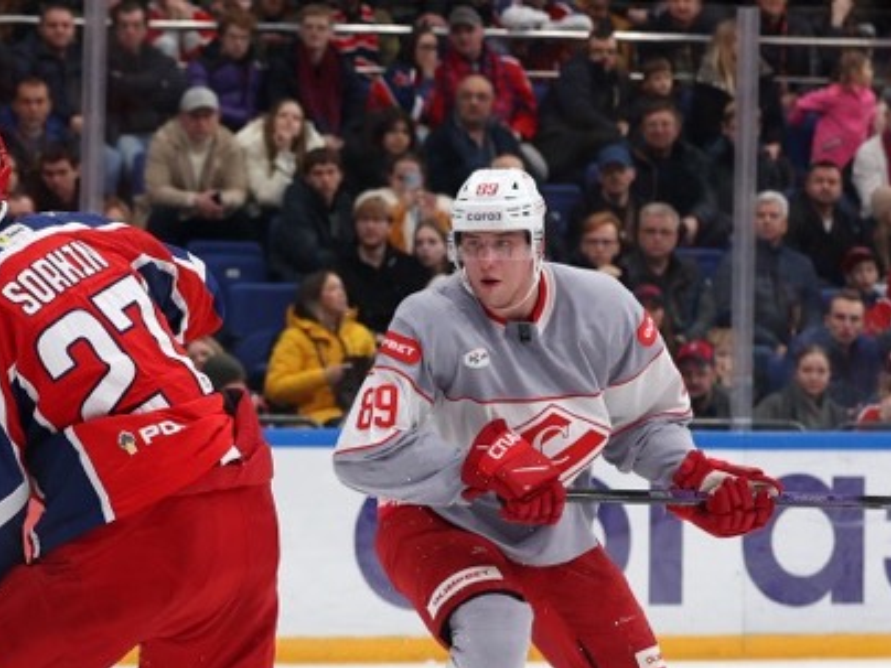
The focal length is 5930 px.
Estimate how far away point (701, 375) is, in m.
19.125
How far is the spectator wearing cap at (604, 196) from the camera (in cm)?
1929.7
